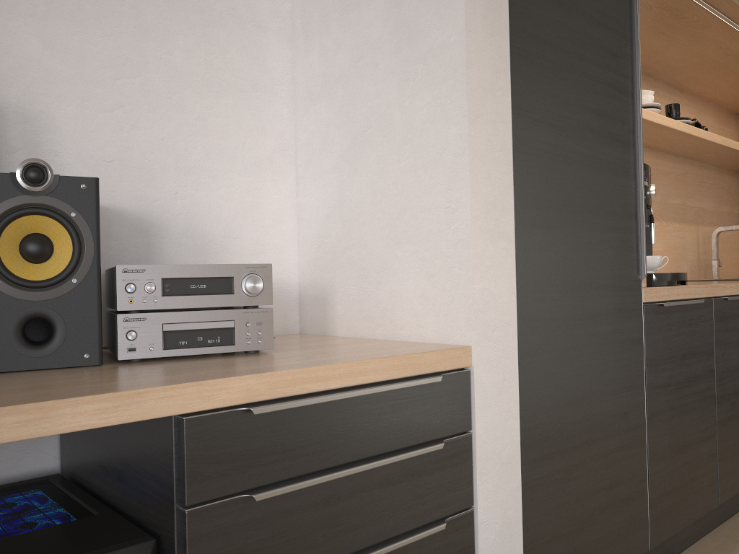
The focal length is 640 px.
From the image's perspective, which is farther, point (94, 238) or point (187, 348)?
point (187, 348)

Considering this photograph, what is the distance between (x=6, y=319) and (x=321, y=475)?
572mm

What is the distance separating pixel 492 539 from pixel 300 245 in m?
0.87

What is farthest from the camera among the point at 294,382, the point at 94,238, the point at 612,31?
the point at 612,31

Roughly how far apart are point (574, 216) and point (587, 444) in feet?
1.85

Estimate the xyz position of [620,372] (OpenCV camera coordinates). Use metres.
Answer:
(0.66, 0.25, 1.70)

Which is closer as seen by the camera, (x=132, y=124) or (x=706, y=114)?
(x=132, y=124)

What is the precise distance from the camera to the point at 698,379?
6.68 feet

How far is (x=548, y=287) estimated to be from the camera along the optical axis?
4.85ft

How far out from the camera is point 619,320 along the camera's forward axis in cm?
170

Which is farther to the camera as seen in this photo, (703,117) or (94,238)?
(703,117)

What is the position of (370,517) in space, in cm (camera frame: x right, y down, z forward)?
(0, 41, 110)

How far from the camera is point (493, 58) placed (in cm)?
136

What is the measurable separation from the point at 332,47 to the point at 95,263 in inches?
33.4

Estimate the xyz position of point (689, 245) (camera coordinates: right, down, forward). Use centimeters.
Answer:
(173, -17, 345)

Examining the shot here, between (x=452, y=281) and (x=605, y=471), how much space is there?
2.36ft

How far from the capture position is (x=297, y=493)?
1.00 m

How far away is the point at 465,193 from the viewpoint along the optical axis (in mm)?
1300

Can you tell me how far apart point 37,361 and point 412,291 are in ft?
2.44

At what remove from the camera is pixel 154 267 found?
1.15 meters

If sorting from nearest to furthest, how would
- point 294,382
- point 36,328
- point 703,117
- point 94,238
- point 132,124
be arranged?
1. point 294,382
2. point 94,238
3. point 36,328
4. point 132,124
5. point 703,117

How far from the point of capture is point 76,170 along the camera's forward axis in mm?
1363

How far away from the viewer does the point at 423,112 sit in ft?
4.55
